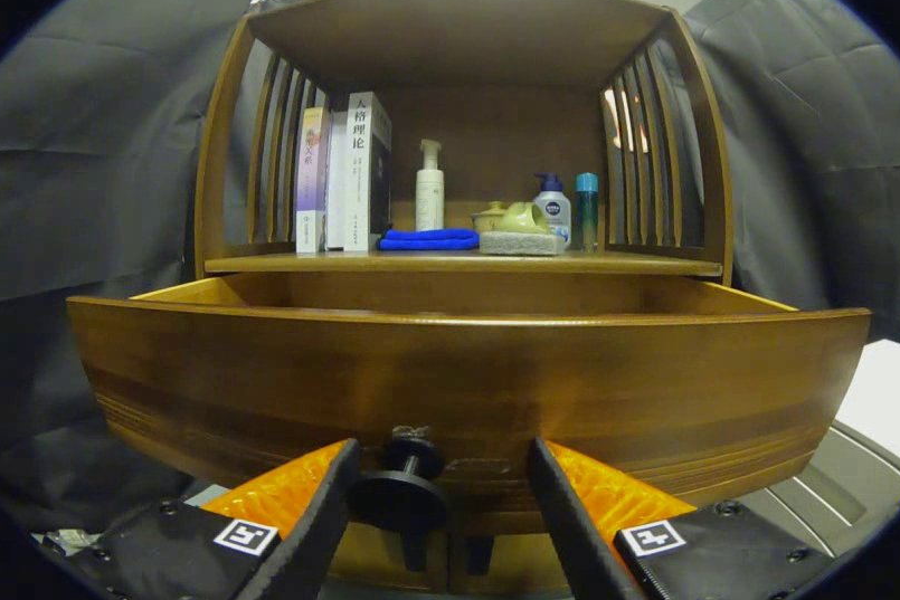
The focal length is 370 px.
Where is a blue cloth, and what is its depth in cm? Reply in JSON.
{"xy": [438, 239], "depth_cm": 49.0}
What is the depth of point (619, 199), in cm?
57.8
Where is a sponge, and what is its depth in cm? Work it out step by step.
Position in the image: (498, 241)
Edges: (479, 241), (563, 245)
Size in pixels = √((563 − 479)² + (245 − 241)²) = 84 px
True size ≈ 8.0 cm
Distance = focal length × true size / size in pixels = 370 × 8.0 / 84 = 35.2 cm
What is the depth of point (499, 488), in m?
0.150
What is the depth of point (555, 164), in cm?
61.4
